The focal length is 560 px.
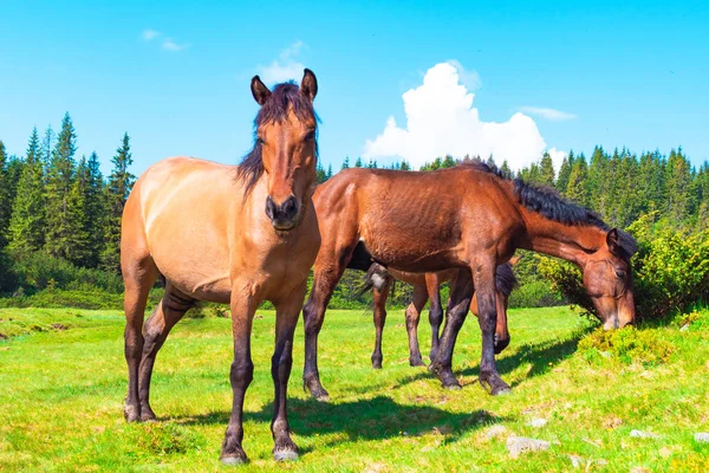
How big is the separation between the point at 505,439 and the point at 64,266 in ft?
218

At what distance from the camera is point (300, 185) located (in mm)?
5285

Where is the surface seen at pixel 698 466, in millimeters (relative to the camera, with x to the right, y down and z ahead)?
(2404, 1604, 3912)

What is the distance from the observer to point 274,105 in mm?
5441

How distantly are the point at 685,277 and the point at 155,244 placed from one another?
914cm

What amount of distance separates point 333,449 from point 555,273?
22.2 ft

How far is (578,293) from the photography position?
1097 cm

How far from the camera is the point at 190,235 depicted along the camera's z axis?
672cm

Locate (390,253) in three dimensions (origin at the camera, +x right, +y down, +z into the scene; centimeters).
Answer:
(62, 29, 963)

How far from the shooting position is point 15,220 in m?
77.6

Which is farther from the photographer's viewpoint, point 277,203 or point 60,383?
point 60,383

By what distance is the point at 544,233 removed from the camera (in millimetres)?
9648

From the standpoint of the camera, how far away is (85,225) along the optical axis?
75688 mm

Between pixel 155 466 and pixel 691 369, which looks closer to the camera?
pixel 155 466

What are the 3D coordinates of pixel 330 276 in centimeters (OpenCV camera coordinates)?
(-42, 69, 979)

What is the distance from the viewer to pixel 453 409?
8.05 m

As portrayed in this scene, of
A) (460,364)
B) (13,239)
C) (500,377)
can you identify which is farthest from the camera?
(13,239)

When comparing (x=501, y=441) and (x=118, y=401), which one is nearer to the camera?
(x=501, y=441)

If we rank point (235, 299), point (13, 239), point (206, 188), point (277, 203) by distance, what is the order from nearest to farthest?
point (277, 203) → point (235, 299) → point (206, 188) → point (13, 239)

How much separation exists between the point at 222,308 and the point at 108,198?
5005 centimetres

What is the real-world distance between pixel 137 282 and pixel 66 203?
76832 mm

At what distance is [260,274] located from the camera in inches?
227

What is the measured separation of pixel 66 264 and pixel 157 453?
66.0 metres
